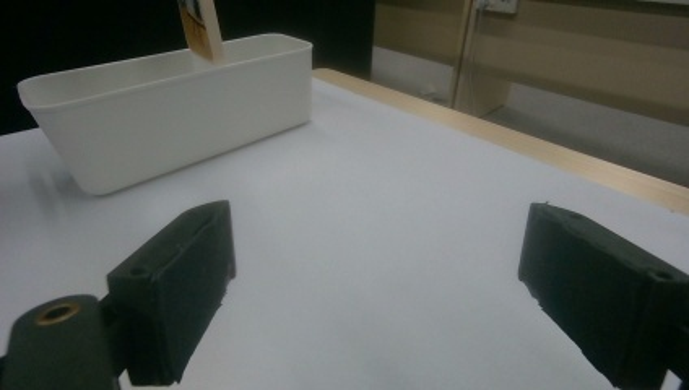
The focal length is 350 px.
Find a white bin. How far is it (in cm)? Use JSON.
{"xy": [137, 117], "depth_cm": 31.5}
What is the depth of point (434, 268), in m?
0.260
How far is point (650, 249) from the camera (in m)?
0.271
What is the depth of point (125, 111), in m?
0.307
